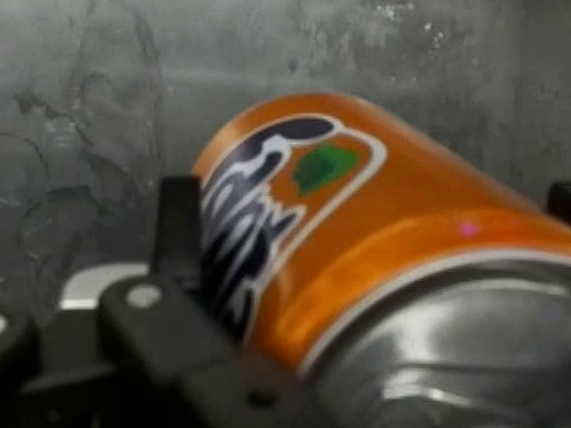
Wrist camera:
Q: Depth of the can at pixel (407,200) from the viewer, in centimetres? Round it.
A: 13 centimetres
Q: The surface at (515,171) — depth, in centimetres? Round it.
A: 35 centimetres
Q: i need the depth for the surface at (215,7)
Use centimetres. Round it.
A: 34 centimetres
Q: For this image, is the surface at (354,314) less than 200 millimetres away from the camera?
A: yes
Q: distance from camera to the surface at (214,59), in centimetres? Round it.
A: 35 centimetres
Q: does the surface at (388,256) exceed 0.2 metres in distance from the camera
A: no
